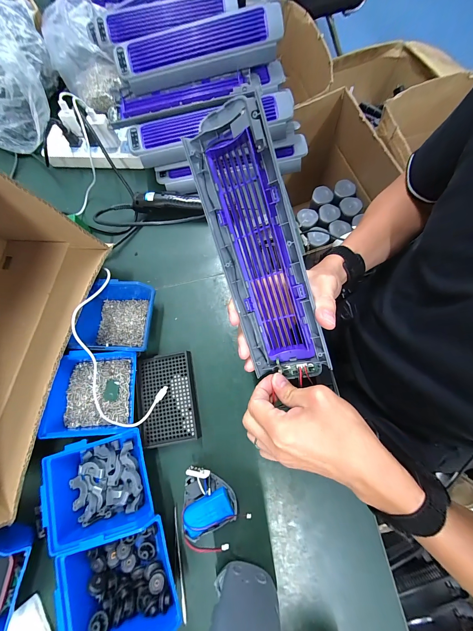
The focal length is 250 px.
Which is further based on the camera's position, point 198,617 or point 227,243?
point 198,617

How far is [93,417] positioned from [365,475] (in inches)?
15.00

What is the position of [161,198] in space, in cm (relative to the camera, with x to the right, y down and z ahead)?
(-14.3, -22.3, 47.6)

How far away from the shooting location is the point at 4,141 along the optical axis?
570 mm

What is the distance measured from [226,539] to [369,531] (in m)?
0.193

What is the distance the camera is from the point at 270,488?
0.366m

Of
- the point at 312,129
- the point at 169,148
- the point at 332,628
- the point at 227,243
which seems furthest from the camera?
the point at 312,129

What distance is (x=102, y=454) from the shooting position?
0.387 m

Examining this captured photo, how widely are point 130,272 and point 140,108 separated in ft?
0.989

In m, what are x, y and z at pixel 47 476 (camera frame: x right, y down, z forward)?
(-0.260, 0.221, 0.342)

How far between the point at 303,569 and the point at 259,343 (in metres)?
0.321

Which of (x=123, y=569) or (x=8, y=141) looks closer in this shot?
(x=123, y=569)

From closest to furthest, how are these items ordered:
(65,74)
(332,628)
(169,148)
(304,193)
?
(332,628) → (169,148) → (65,74) → (304,193)

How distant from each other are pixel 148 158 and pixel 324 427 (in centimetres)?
52.7

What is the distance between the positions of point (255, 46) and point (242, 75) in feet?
0.144

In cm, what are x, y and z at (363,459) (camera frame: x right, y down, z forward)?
(11.1, 12.6, 21.7)

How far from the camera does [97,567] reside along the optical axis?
1.116 ft

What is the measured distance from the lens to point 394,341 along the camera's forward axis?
368 mm

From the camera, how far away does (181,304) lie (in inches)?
17.90

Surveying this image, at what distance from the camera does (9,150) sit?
1.879 ft

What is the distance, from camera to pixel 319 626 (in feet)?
1.076

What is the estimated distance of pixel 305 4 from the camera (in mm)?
1034

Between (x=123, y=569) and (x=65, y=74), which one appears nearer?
(x=123, y=569)
